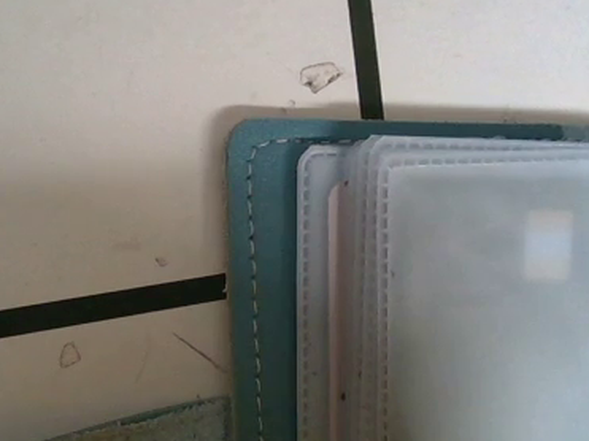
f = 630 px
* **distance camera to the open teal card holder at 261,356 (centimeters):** 9.3
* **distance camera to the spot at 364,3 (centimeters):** 10.2
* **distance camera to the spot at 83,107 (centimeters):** 9.0
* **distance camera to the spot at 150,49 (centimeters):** 9.2
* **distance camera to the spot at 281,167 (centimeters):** 9.4
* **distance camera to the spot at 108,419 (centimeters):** 9.1
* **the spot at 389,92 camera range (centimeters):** 10.3
